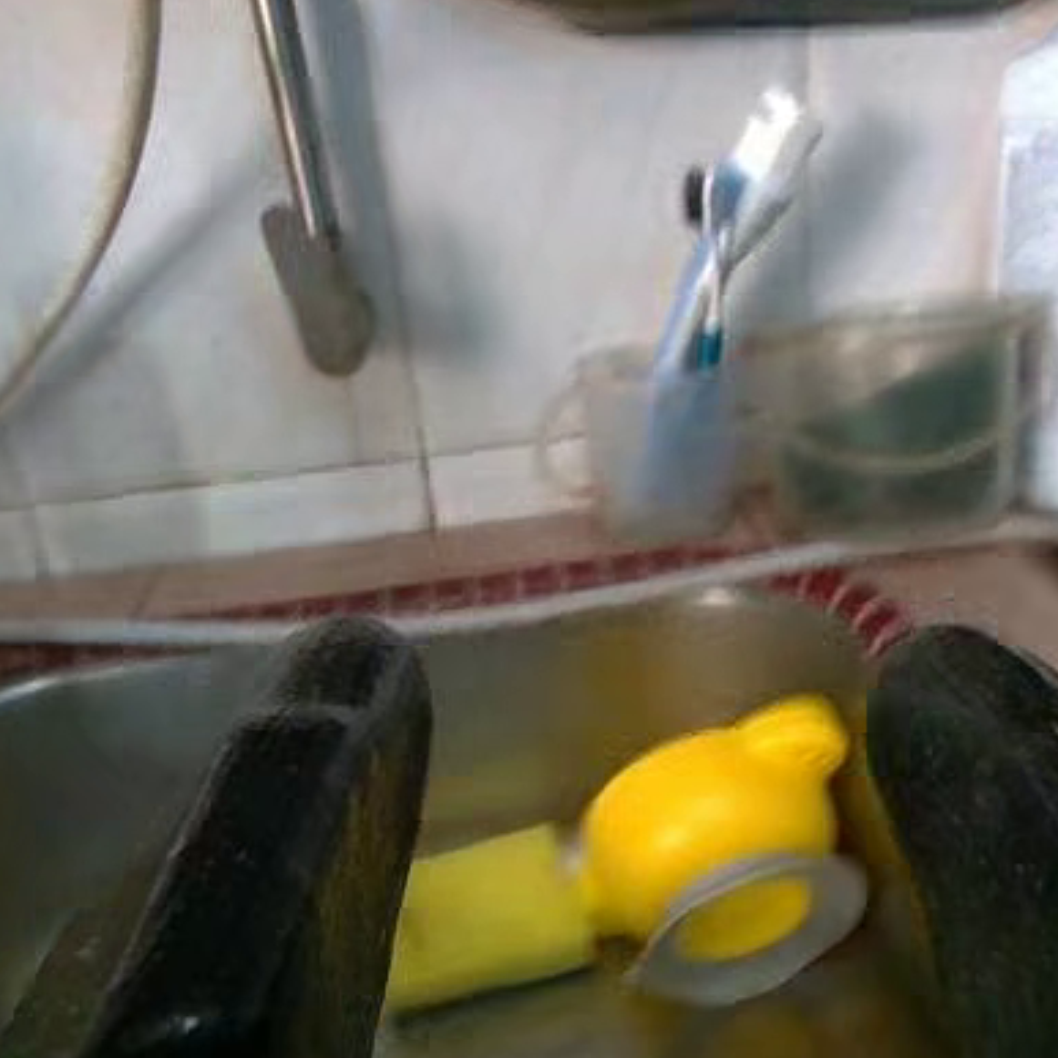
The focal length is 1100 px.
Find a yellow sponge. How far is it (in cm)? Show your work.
Position in the image: (490, 917)
Opposite edges: (460, 852), (494, 987)
Apparent size = sqrt((494 - 460)^2 + (987 - 852)^2) = 139 px
Physical size: about 6.4 cm
Depth = focal length * physical size / apparent size = 1100 * 6.4 / 139 = 50.6 cm
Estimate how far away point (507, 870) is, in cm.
49.5
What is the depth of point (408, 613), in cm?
47.4
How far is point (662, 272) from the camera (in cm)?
51.1
